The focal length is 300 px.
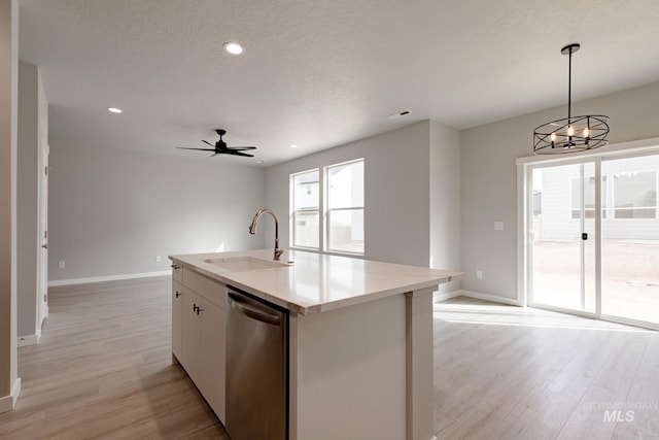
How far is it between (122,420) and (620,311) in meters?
4.93

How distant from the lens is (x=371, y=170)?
5234 millimetres

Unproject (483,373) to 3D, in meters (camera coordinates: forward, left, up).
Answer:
(2.34, -1.20, -1.20)

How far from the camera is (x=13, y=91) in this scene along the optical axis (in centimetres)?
190

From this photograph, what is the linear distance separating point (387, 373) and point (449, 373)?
4.18ft

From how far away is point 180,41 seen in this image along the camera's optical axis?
7.95 feet

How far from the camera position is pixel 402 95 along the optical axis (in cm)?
349

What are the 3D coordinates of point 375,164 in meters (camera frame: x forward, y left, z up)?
(5.16, -0.79, 0.95)

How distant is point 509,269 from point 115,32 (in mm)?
5090

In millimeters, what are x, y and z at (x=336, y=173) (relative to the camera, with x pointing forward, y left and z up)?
(6223, -139, 959)

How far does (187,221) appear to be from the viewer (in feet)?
23.0

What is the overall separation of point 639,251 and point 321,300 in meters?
4.18

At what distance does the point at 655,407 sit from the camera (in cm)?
191

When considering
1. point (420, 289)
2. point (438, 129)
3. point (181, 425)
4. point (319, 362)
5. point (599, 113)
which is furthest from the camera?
point (438, 129)

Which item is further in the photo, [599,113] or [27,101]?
[599,113]

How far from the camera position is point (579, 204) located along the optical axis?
3795 millimetres

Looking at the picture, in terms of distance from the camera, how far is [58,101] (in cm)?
367

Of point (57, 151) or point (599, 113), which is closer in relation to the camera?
point (599, 113)

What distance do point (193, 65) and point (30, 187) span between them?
1886 millimetres

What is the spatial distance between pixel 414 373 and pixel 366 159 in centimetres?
428

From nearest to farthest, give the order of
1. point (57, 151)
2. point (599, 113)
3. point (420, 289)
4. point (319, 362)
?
1. point (319, 362)
2. point (420, 289)
3. point (599, 113)
4. point (57, 151)

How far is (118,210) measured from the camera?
6145 mm
